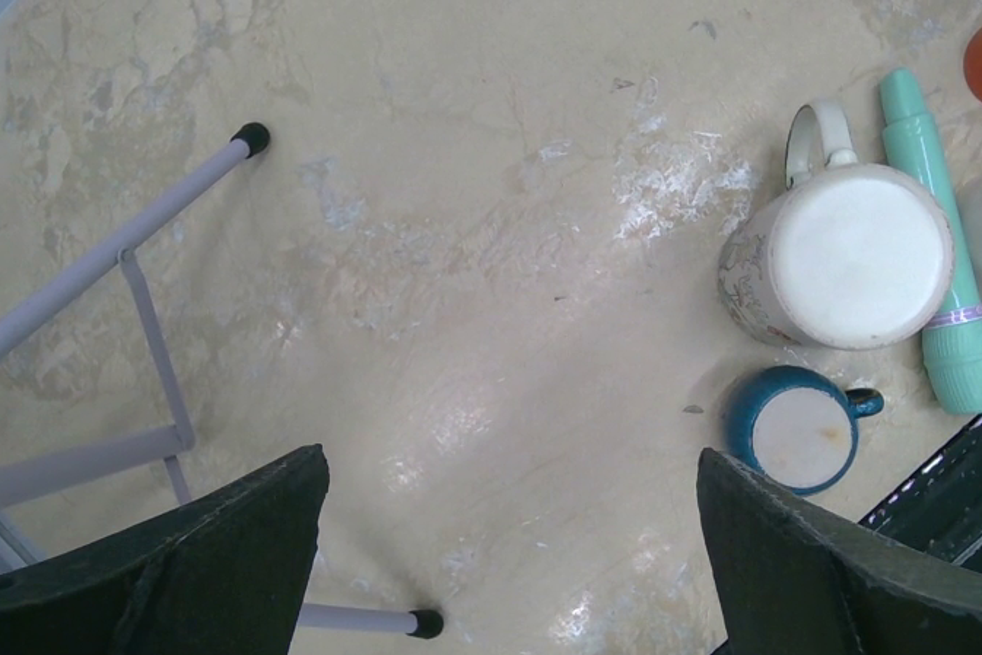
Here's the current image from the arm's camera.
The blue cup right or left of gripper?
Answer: right
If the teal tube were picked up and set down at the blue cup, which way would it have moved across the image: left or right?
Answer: left
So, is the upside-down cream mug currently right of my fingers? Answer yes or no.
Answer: yes
